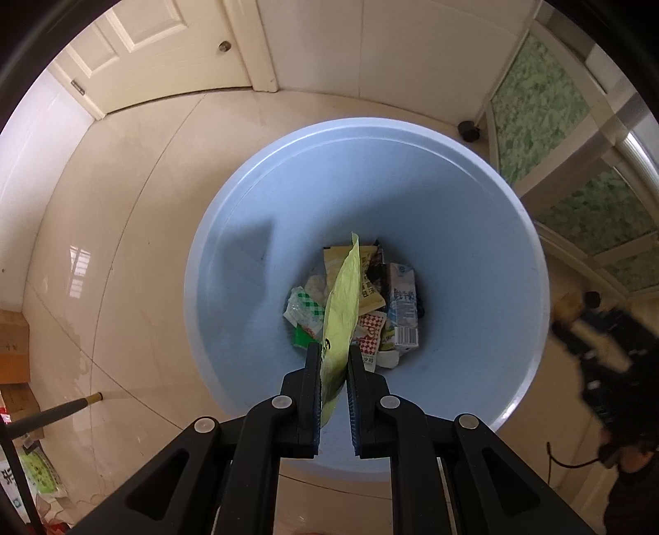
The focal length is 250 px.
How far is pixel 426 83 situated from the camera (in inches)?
15.18

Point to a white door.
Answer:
[165, 45]

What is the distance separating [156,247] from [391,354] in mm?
430

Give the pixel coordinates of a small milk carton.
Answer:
(404, 309)

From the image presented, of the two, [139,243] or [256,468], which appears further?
[139,243]

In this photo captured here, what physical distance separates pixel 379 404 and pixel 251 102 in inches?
23.57

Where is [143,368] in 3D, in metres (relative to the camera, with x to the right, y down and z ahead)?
(-0.339, 0.147, 0.361)

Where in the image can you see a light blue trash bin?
[474,198]

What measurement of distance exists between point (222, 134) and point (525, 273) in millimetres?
546

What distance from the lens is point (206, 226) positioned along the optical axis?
0.15 meters

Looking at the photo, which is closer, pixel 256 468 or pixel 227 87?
pixel 256 468

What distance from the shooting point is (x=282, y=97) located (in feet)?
1.45

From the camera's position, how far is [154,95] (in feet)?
1.59

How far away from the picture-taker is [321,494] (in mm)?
313

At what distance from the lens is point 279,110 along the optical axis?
43.6 centimetres

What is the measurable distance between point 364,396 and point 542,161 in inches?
14.65

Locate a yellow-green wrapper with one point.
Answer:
[342, 305]

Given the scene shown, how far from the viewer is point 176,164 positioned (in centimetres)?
42.8

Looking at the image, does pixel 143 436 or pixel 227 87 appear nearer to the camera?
pixel 143 436

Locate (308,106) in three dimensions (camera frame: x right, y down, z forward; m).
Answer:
(-0.051, -0.354, 0.434)

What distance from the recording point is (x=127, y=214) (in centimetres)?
41.7
